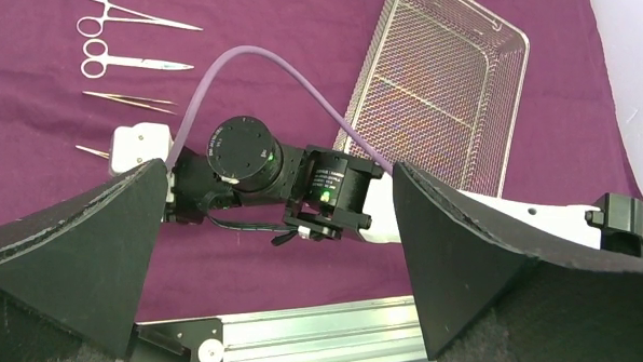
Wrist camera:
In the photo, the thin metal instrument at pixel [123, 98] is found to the left of the gripper.
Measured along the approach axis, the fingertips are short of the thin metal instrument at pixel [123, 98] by 27.0 cm.
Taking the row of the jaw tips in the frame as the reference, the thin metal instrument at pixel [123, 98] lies above it.
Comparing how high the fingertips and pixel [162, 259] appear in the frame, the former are higher.
